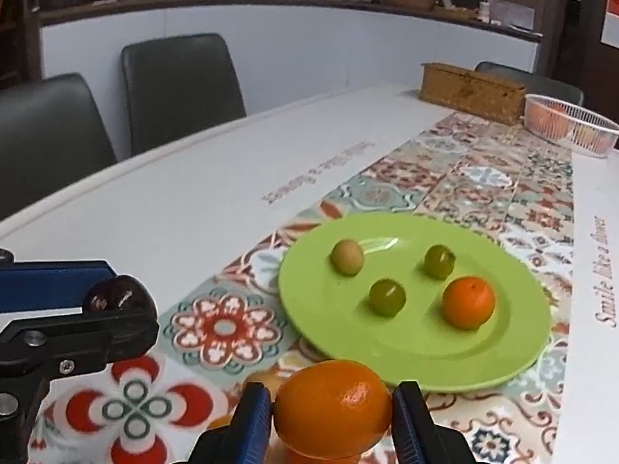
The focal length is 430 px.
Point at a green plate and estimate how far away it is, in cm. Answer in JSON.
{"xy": [419, 346], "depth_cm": 29.5}
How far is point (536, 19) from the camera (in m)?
1.622
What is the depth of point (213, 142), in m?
0.629
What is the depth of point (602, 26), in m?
1.606
